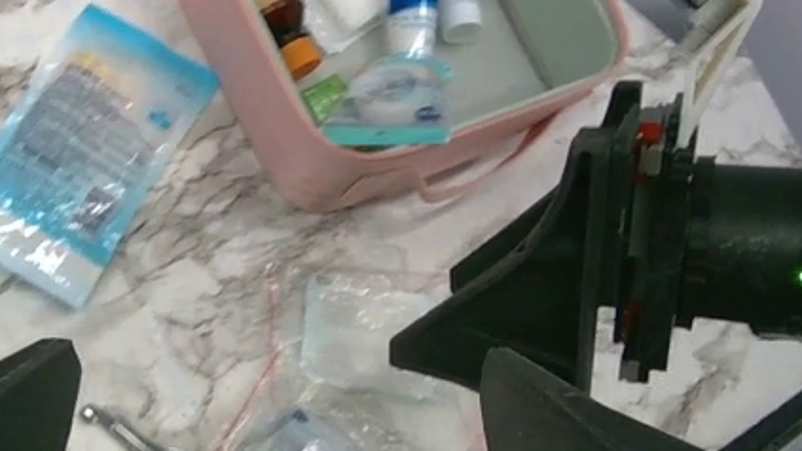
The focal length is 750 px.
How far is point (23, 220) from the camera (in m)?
0.404
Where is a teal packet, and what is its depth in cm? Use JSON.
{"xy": [101, 118], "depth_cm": 43.7}
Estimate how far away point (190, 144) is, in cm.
46.6
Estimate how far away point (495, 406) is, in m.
0.137
